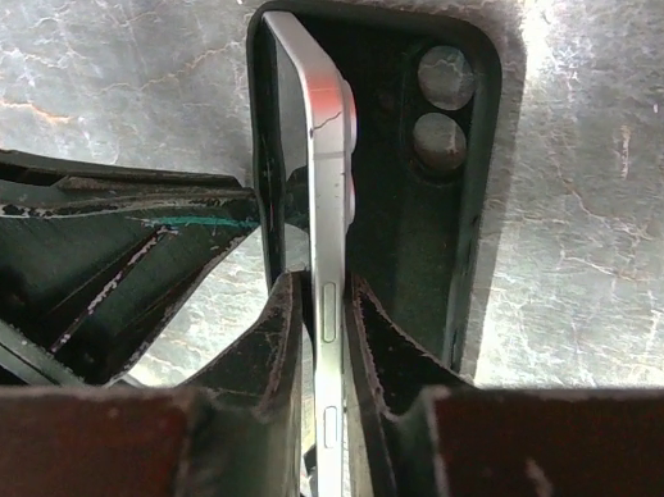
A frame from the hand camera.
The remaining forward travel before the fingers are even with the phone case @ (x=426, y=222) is 1 inch.
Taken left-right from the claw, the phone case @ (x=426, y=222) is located 1 inch to the right.
